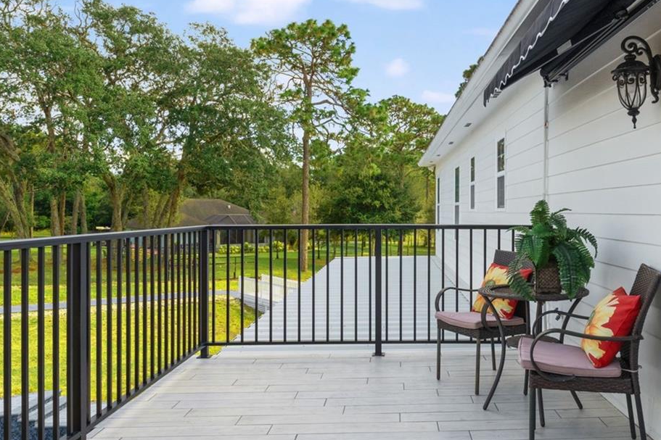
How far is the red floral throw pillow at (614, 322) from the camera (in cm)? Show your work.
Edges: (630, 293), (593, 366)
Real size ≈ 36.9 cm
Apparent size = √((630 − 593)² + (366 − 293)²) = 82 px
Focal length ≈ 600 px
Depth = focal length × real size ÷ apparent size = 600 × 36.9 ÷ 82 = 270.0 cm
